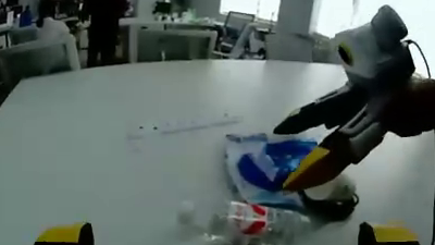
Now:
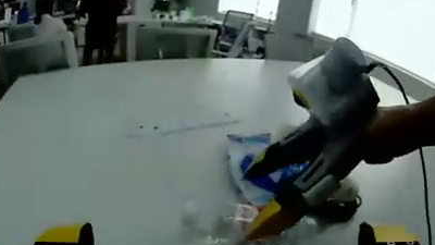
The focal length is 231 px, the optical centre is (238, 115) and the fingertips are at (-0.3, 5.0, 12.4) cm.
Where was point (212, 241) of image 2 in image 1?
[208, 238]
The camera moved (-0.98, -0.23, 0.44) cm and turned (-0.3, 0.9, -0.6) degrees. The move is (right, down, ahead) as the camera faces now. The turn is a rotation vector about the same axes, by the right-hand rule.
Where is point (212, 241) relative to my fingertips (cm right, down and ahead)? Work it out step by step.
Match in image 1: (208, 238)
Lens distortion: too large to triangulate
Depth by eye ≈ 27.3 cm
Right of the camera ≈ -3.4 cm
Down from the camera ≈ 16.5 cm
From the fingertips = (right, down, depth) - fingertips = (-3.4, 16.5, 27.3) - (-0.3, 5.0, 12.4) = (-3.1, 11.5, 14.9) cm
Between the fingers? no
